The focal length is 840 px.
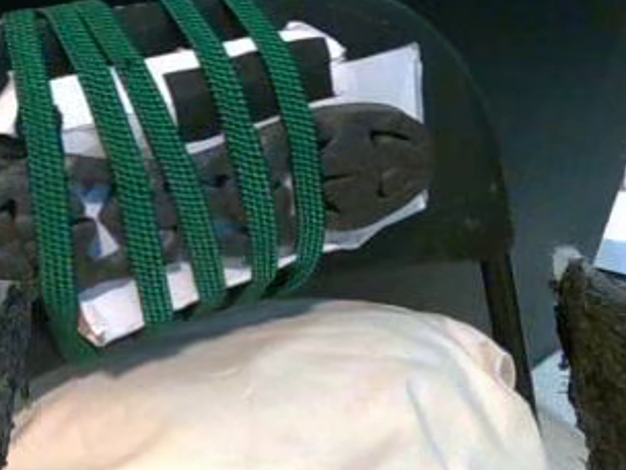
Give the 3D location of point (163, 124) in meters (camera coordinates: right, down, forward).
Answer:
(-0.070, -0.052, 0.385)

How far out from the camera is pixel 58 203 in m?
0.36

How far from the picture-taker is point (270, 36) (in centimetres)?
42.3

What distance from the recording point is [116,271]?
15.09 inches

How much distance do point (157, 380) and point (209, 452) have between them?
0.06m

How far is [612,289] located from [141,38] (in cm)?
33.9

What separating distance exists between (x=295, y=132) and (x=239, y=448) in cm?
15.7

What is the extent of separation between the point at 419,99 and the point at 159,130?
0.15 m

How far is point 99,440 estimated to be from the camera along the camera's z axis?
407 millimetres

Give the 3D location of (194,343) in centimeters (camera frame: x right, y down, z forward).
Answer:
(-6.8, 6.1, 47.1)

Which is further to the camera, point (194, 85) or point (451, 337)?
point (451, 337)

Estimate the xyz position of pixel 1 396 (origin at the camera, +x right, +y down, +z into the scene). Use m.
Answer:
(-0.038, 0.020, 0.097)

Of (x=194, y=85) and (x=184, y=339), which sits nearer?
(x=194, y=85)

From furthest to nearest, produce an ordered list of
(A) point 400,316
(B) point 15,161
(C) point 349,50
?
1. (A) point 400,316
2. (C) point 349,50
3. (B) point 15,161

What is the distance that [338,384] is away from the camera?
1.493 ft

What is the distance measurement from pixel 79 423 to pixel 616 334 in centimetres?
36.6

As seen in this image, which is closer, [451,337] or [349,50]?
[349,50]

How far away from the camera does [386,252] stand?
50.3 cm

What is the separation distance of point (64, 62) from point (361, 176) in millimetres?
159

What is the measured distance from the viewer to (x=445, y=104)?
503 millimetres

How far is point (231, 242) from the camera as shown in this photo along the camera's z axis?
16.41 inches

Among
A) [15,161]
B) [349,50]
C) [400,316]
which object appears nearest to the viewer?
[15,161]

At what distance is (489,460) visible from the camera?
470 mm
